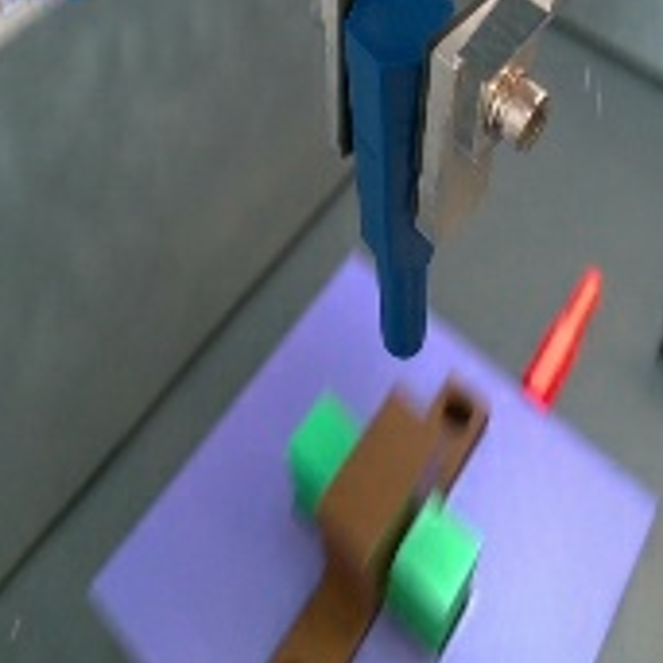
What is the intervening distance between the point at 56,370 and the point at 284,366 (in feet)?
0.507

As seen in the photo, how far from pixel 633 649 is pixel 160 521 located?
287 mm

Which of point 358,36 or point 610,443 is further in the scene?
point 610,443

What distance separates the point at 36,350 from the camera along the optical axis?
41.0 centimetres

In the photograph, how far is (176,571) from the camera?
34.8 cm

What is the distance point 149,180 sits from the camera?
0.445 m

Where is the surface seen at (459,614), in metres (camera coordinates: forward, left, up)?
(0.320, -0.067, -0.111)

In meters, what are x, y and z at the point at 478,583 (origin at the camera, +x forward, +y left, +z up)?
(0.334, -0.081, -0.103)

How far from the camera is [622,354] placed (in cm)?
44.9

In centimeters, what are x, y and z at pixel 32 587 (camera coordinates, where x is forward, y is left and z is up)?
(40.7, 19.2, -12.3)

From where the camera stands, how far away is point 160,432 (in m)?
0.449

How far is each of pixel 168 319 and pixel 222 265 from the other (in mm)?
53

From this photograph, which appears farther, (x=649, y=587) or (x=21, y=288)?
(x=21, y=288)

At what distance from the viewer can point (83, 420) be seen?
0.427 metres

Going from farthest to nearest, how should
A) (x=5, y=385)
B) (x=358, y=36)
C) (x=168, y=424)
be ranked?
(x=168, y=424), (x=5, y=385), (x=358, y=36)

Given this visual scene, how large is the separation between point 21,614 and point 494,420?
312 mm

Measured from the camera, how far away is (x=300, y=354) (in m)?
0.404

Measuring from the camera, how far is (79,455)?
42.7 cm

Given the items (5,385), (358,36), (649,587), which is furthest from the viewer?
(5,385)

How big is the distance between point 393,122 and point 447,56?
0.067 feet

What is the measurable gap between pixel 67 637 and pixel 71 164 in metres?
0.229

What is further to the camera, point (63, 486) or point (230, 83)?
point (230, 83)

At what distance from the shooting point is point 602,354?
45.0 cm
